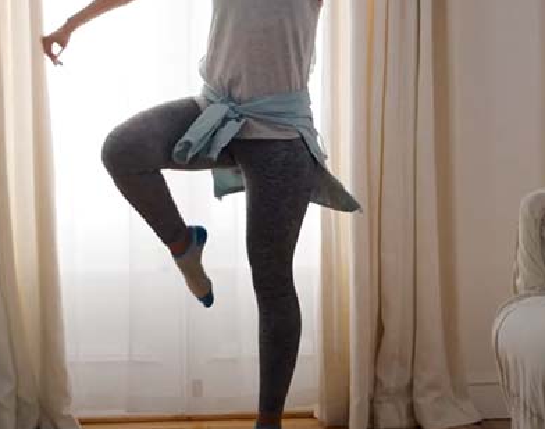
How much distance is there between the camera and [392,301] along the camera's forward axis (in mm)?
3995

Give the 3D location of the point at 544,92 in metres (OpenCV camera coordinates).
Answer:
(0.95, -0.43, 4.18)

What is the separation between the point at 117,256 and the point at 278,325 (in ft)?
3.12

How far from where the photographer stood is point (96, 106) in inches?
156

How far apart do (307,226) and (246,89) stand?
1.05 meters

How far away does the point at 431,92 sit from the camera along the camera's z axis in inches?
158

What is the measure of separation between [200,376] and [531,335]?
198 cm

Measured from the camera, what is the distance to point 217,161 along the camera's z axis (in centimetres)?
313

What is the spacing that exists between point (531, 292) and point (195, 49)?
1766 mm

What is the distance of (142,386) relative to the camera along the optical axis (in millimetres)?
4033

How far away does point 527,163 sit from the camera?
4186 millimetres

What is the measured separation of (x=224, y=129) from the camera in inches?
118

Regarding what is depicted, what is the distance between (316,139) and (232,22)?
0.39m

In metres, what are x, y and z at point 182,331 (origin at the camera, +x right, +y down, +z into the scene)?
(-0.30, 0.39, 4.01)

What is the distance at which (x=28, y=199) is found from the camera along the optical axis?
388 centimetres

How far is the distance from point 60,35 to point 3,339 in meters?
1.12

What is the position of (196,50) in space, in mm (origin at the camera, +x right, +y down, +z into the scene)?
(-251, -543, 3965)

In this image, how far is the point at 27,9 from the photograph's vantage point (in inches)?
151
